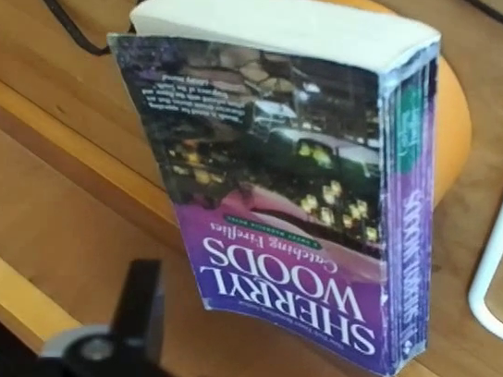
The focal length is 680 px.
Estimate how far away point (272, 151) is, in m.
0.25
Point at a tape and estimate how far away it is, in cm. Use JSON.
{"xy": [453, 126], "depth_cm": 27.6}
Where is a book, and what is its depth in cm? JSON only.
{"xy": [284, 181], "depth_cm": 25.6}
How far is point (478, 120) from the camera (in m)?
0.28
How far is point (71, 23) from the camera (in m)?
0.41
